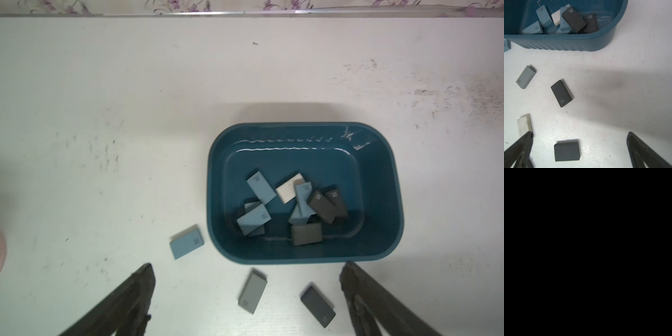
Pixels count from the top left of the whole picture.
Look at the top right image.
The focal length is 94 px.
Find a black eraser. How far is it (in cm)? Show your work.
Location: (567, 151)
Edges: (554, 152), (579, 150)
Size in pixels = sqrt((579 - 554)^2 + (152 - 150)^2) = 25 px
True size ≈ 4.6 cm
Depth = focal length * true size / size in pixels = 94 * 4.6 / 25 = 17.3 cm
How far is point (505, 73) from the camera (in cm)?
23.7
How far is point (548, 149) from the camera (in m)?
0.18
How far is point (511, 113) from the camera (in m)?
0.21
